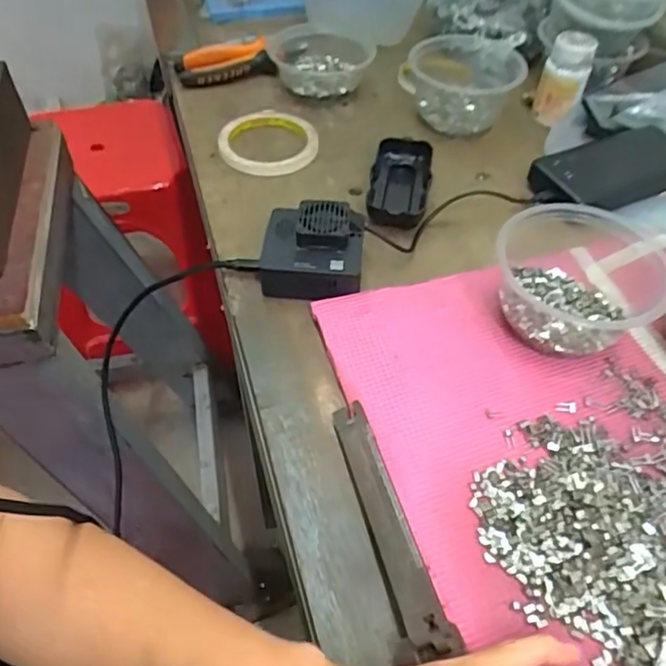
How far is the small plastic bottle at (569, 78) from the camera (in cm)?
59.7
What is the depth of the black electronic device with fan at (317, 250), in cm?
46.6
